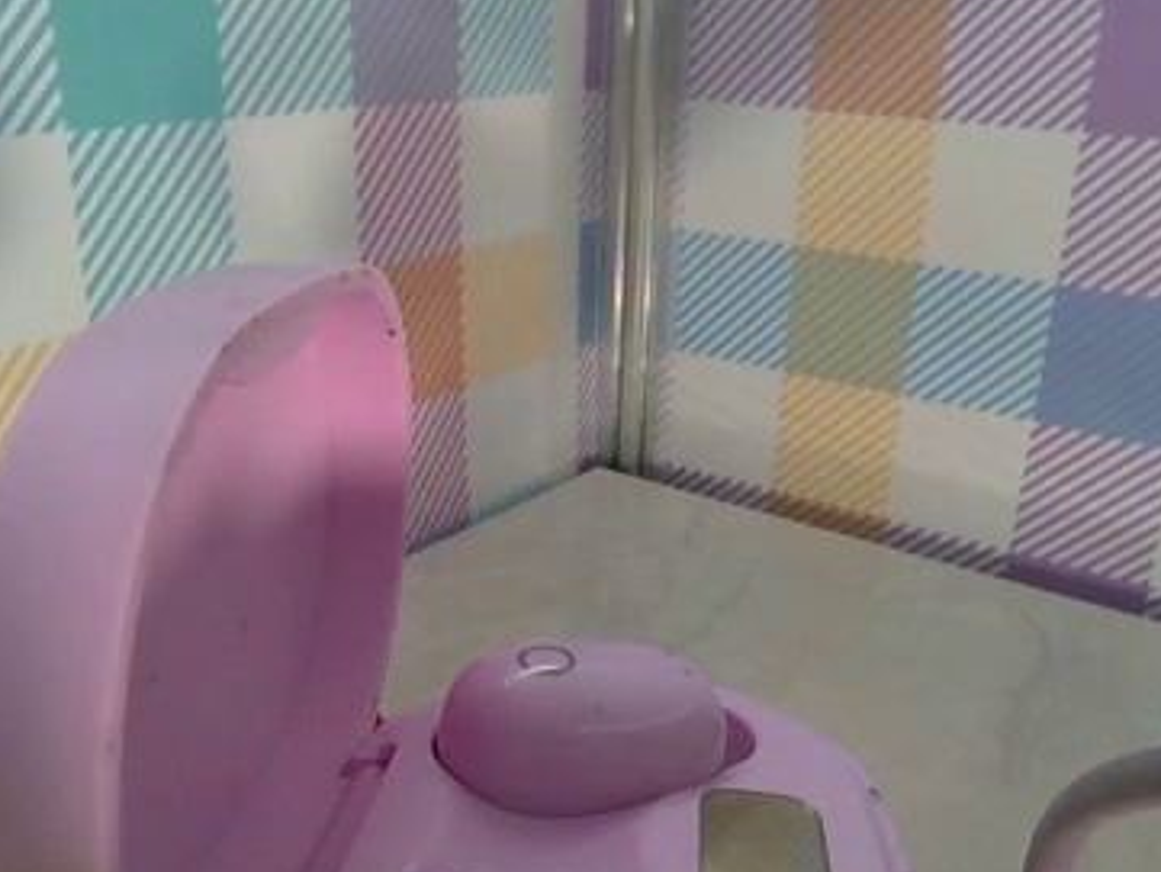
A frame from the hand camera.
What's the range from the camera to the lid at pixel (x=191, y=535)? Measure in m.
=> 0.075 meters
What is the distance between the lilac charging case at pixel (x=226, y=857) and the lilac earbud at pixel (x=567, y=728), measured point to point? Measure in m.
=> 0.024 meters
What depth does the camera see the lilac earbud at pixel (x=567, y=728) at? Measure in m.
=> 0.087 meters
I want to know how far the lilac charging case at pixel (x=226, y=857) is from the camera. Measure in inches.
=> 3.1 inches
